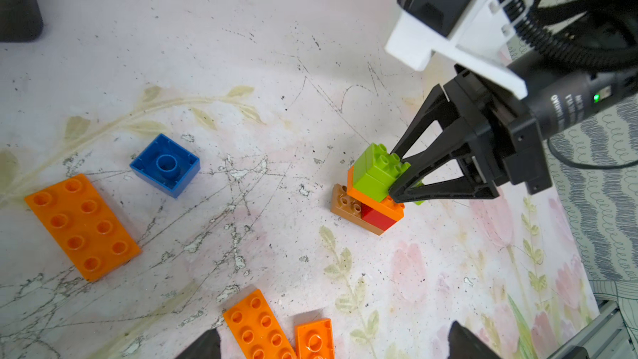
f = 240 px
Query: Putting the blue square @ <167, 165> and the studs-up orange brick @ <69, 208> in a lunchbox without changing their sideways order in the image, on which side does the studs-up orange brick @ <69, 208> end up: left or right?
a: left b: right
Result: a
Query: When the blue square @ <167, 165> is pulled away from the studs-up orange brick @ <69, 208>, which side of the blue square @ <167, 165> goes last, left or right?
a: right b: left
Result: b
